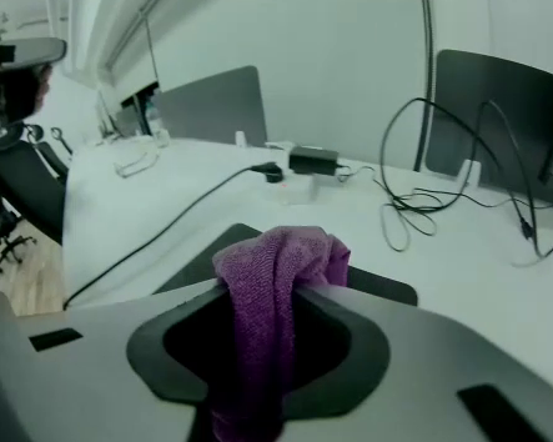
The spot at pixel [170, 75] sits 970 mm from the camera.
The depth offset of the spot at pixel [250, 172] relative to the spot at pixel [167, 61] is -465 mm.
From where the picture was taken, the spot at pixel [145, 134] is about 1136 mm away.
